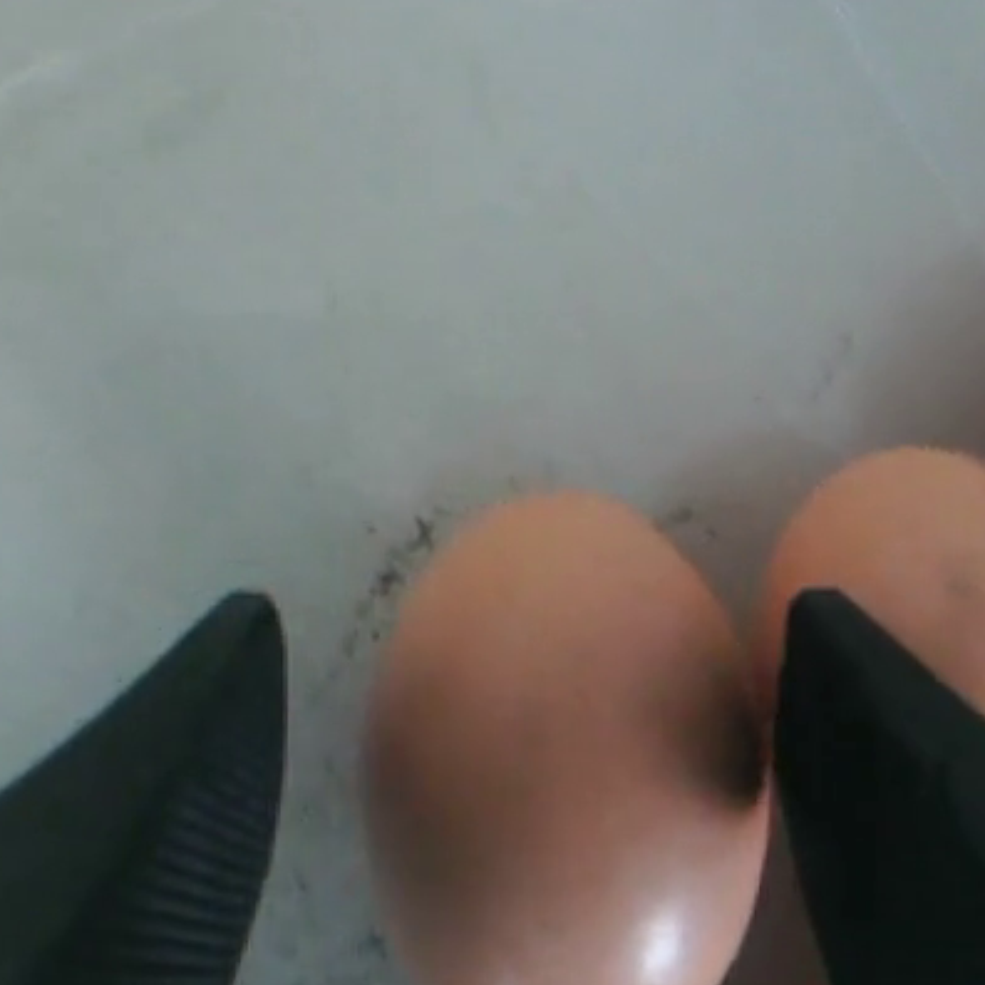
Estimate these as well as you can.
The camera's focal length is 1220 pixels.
Give the distance from the end effector fingertips to the brown egg at (566, 777). [centimetres] A rough figure will do. Leave out the unit.
1
